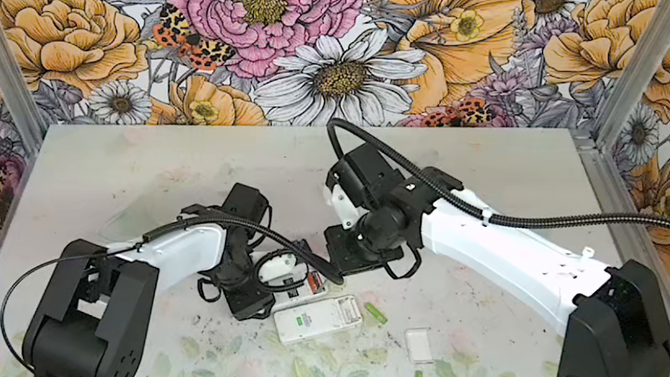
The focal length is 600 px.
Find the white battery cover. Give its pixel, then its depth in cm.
(418, 347), 94.2 cm
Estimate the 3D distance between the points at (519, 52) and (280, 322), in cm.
67.6
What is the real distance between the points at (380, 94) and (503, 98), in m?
0.26
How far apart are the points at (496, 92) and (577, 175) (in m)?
0.23
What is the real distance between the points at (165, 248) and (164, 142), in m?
0.66
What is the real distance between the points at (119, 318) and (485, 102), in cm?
93.0
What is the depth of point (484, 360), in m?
0.93
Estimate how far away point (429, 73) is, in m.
1.16
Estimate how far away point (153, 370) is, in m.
0.92
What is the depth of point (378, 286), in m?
1.01
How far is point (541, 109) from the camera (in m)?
1.24
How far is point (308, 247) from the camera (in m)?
0.92
